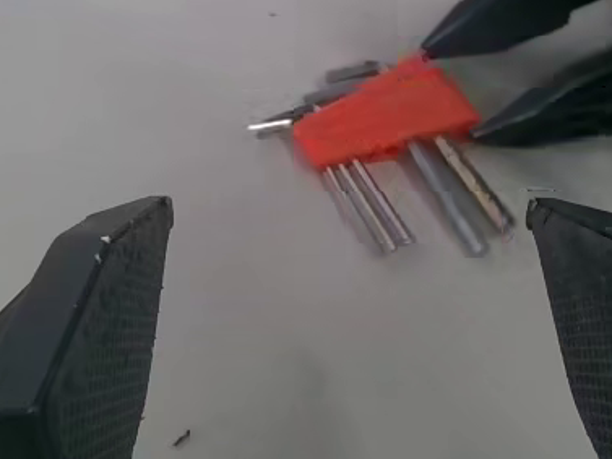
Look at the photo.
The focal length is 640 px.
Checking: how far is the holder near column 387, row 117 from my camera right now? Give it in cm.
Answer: 17.7 cm
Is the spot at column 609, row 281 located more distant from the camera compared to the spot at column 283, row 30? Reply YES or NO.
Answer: NO
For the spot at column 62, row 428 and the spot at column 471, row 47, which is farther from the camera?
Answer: The spot at column 471, row 47
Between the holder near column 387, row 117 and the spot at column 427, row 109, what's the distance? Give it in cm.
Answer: 1.2 cm
